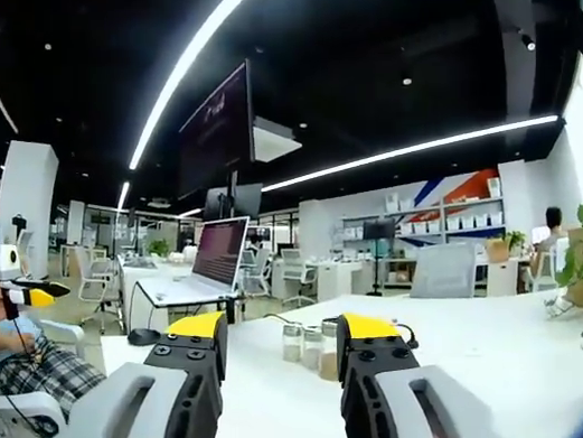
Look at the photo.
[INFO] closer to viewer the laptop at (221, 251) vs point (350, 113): the laptop at (221, 251)
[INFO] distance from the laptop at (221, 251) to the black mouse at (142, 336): 40 centimeters
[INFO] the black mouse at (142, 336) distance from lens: 45 centimeters
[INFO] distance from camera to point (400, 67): 211 centimeters
